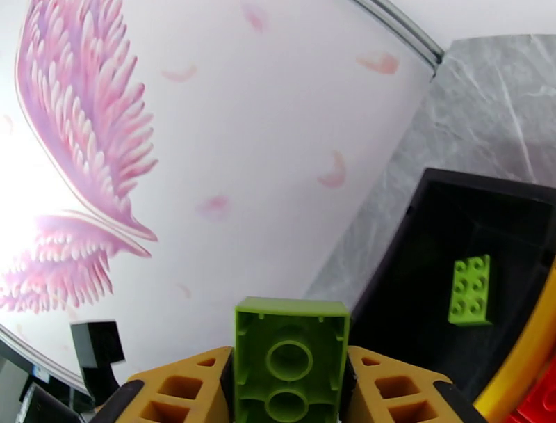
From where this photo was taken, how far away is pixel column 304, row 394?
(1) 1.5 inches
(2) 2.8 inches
(2) 2.8 inches
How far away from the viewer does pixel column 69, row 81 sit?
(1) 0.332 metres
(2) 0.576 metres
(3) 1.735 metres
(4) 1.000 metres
(1) 0.332 metres
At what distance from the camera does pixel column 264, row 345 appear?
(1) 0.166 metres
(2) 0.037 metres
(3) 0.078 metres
(3) 0.078 metres
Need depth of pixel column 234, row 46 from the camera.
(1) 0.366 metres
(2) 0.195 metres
(1) 0.366 metres
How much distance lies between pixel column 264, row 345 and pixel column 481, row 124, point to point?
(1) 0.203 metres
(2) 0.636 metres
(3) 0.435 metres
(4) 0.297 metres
(4) 0.297 metres
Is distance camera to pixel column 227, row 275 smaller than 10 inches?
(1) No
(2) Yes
(1) No
